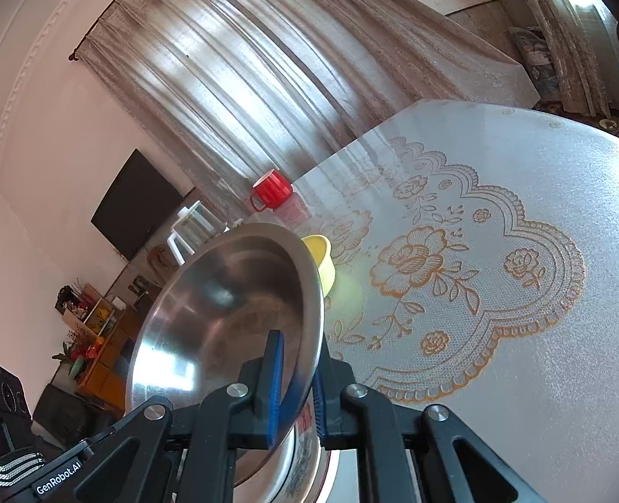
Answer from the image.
Question: Depth of the spot at column 94, row 273 from the viewer (m)? Number only.
Answer: 2.37

Question: the depth at the spot at column 303, row 36 (m)? Number only.
Answer: 1.33

Question: How long would a straight line from the spot at column 303, row 36 to the spot at column 377, row 349 be (m)? Number only.
Answer: 1.85

Question: Check: the spot at column 242, row 174 nearer than 0.8 m to camera? (Y/N)
Answer: N

Question: How much distance separates the camera from the spot at column 377, row 349 (m)? Number only.
Answer: 0.20

Question: From the camera, how far is the spot at column 150, row 184 (m)? Number only.
Answer: 1.89

Question: Which of these two is further from the camera: the spot at column 191, row 463, the spot at column 84, row 298?
Answer: spot at column 84, row 298

Question: Compute the norm of the vector from the spot at column 94, row 273 to the spot at column 242, row 174. Report lengths in m. Number only.
Answer: 2.19

